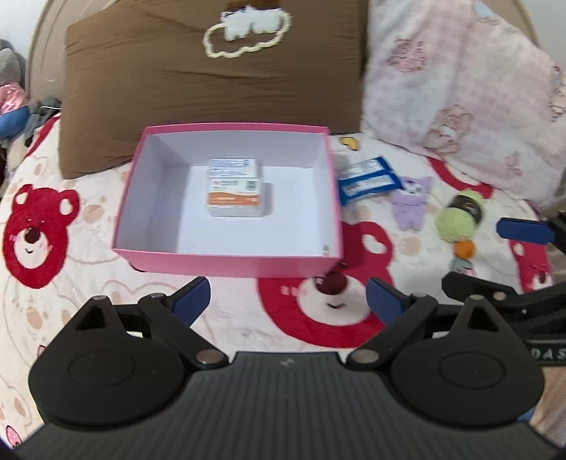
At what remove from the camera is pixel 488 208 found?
1.610ft

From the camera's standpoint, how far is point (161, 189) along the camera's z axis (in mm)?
441

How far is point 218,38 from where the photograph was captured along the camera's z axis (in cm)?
36.2

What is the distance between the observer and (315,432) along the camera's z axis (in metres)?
0.039

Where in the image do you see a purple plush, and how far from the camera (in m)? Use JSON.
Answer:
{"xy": [412, 205], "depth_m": 0.439}

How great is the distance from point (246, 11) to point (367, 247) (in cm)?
44.7

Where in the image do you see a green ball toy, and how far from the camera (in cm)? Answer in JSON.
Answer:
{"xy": [456, 219], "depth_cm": 40.5}

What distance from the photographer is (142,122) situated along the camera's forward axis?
16.03 inches

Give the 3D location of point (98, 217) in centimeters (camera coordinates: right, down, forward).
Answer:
(-34.3, -0.6, 40.2)

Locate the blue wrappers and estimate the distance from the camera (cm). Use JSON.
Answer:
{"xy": [368, 179], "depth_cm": 45.0}

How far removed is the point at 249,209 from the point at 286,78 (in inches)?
9.07

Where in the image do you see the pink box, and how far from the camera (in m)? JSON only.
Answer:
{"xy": [226, 260], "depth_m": 0.310}

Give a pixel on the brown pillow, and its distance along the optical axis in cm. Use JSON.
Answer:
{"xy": [212, 88], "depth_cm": 40.6}

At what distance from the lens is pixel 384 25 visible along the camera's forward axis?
361 millimetres

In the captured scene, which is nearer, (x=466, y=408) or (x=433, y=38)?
(x=466, y=408)

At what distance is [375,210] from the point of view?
0.463 m

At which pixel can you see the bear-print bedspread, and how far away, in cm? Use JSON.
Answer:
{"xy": [71, 283], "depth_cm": 33.6}

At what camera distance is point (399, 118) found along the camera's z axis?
467 mm

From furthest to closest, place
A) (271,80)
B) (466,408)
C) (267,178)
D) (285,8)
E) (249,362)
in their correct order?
(267,178) → (271,80) → (285,8) → (249,362) → (466,408)

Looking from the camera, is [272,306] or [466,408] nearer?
[466,408]

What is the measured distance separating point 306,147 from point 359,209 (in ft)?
0.470

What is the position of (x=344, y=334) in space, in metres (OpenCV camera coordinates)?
(0.088, 0.171, 0.364)

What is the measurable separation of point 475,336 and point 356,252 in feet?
1.227
